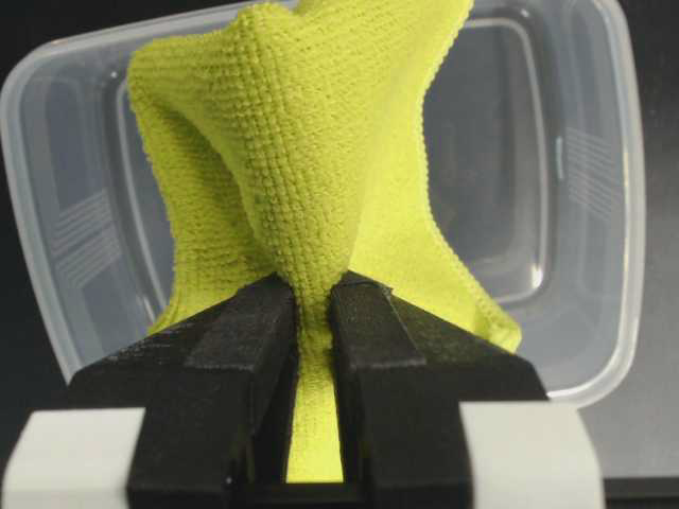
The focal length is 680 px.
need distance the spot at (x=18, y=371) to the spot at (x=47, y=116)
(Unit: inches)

5.2 inches

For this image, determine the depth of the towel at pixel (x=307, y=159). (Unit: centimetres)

13.7 centimetres

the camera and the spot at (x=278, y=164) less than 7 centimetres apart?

No

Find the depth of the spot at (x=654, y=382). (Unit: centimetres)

30.5 centimetres

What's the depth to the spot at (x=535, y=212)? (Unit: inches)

11.1 inches

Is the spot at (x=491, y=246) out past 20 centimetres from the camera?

Yes

